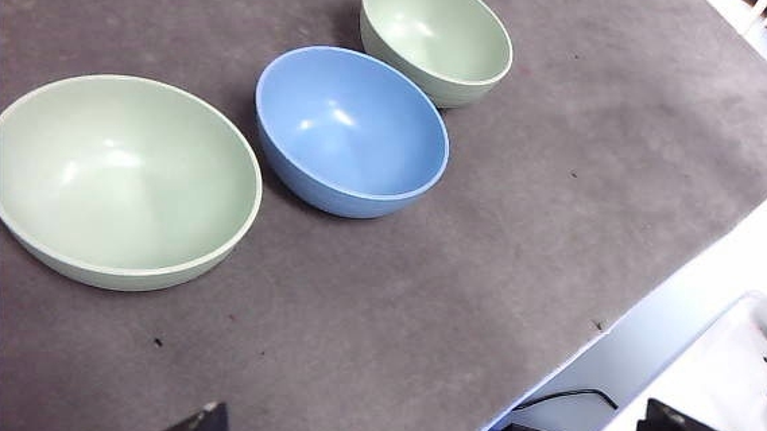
The real width of the blue bowl is roughly 0.138m.
